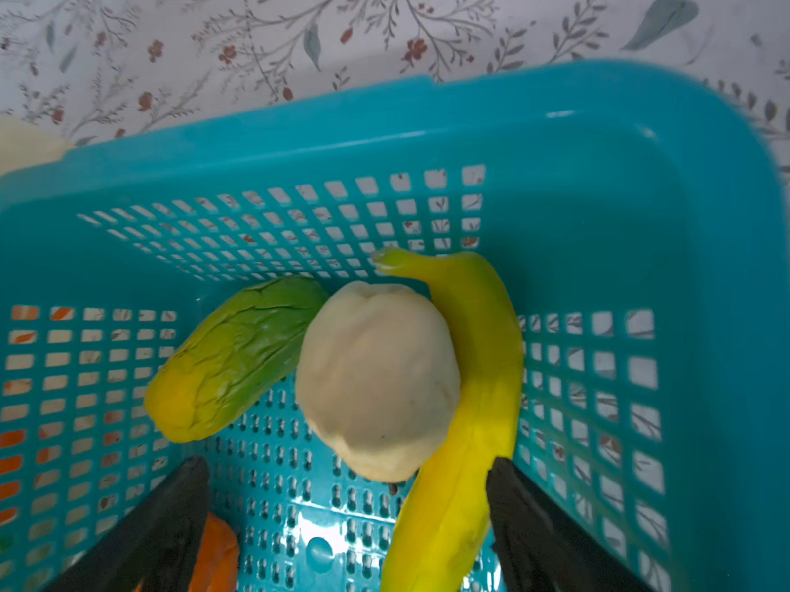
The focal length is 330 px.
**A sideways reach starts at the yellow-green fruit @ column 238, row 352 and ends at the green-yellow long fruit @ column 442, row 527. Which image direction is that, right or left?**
Right

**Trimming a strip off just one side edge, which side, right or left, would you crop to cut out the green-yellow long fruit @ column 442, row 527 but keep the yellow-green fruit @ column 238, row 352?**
Right

